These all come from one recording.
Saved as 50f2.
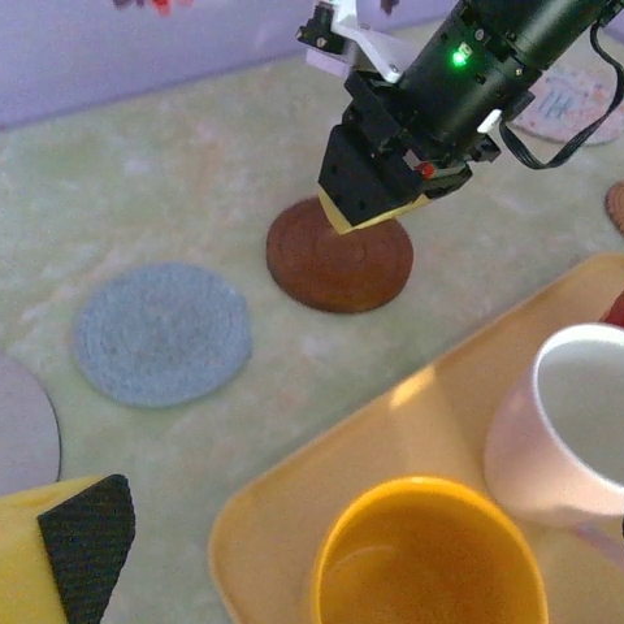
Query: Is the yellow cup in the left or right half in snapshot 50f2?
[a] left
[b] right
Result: [b] right
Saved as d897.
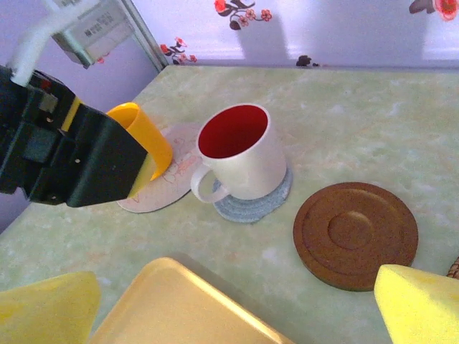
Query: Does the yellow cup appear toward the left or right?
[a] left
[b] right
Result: [a] left
